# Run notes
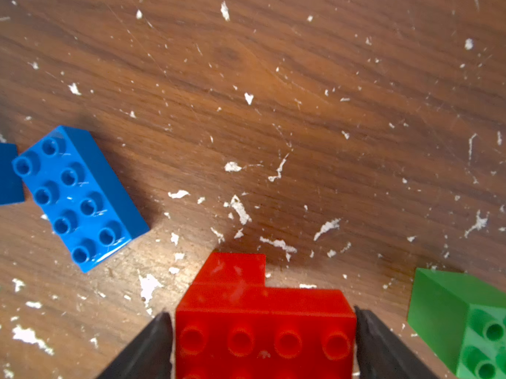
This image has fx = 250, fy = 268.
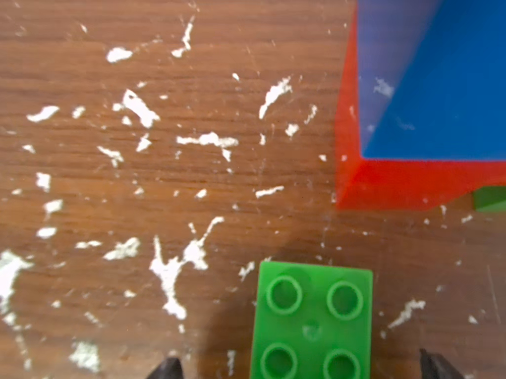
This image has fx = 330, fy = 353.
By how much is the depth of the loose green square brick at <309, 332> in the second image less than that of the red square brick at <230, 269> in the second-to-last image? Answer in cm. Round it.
3cm

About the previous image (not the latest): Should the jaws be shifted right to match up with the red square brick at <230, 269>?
nope

